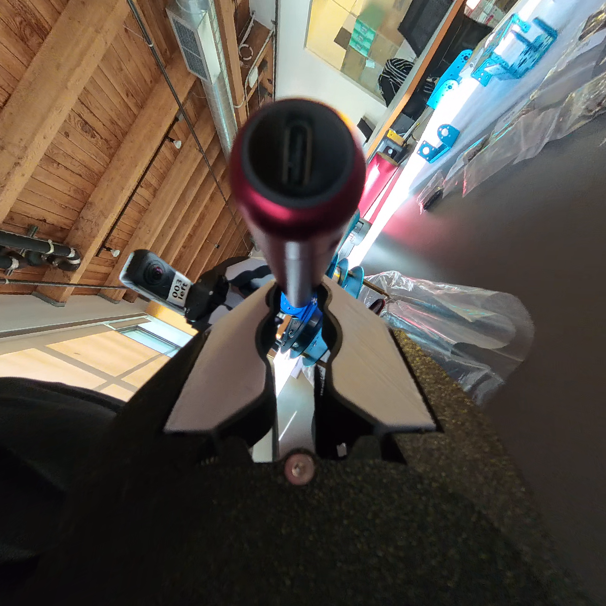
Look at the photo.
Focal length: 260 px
Input: Measure how far the spot at pixel (x=26, y=101) and the spot at pixel (x=166, y=182) are from each other. Measure in metres. Format: JSON
Output: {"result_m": 2.44}
Input: What depth would a depth sensor at the camera report for the spot at pixel (x=326, y=471) in metres? Format: JSON
Output: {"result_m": 0.05}
Input: Which one is closer to the lens, the spot at pixel (x=555, y=320) or the spot at pixel (x=55, y=347), in this image? Format: JSON
Output: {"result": "spot at pixel (x=555, y=320)"}
Input: What's the depth of the spot at pixel (x=588, y=110) in this frame in metres? Format: JSON
Output: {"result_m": 0.15}
Input: Tell me how far into the scene the spot at pixel (x=26, y=101) sits, measured from the camera. Measure in metres. Format: JSON
Output: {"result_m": 2.11}
Input: Tell me the distance from the viewpoint to the spot at pixel (x=166, y=182). Measure in metres. Format: JSON
Output: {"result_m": 4.50}
